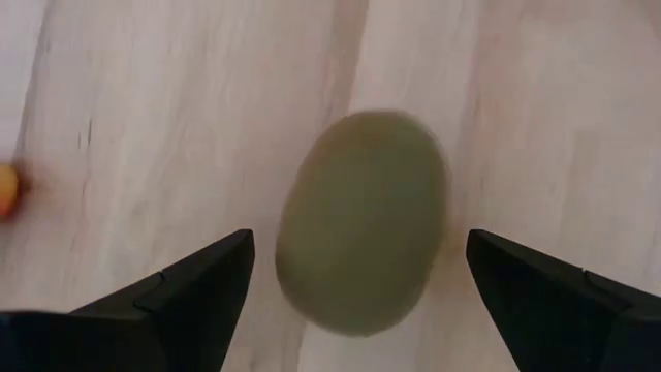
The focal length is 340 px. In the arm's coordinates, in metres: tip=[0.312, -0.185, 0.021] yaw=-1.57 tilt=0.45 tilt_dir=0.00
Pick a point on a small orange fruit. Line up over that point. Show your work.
Small orange fruit: pixel (7, 174)
Where the gripper would land: (362, 245)
Error right in the image ≈ -0.138 m
Error up in the image ≈ 0.028 m
Image right, in the arm's axes = (cos(yaw), sin(yaw)) = (cos(-1.57), sin(-1.57)) = (0.001, -1.000)
Image up, in the arm's axes = (-sin(yaw), cos(yaw)) = (1.000, 0.001)
Move = error right × image right + error up × image up = -0.138 × (0.001, -1.000) + 0.028 × (1.000, 0.001) = (0.028, 0.138) m
New position = tip + move = (0.312, -0.185) + (0.028, 0.138) = (0.340, -0.047) m
Distance to move = √(0.028² + 0.138²) = 0.141 m
Already lined up (within 0.02 m)? 0.141 ≥ 0.02, so no
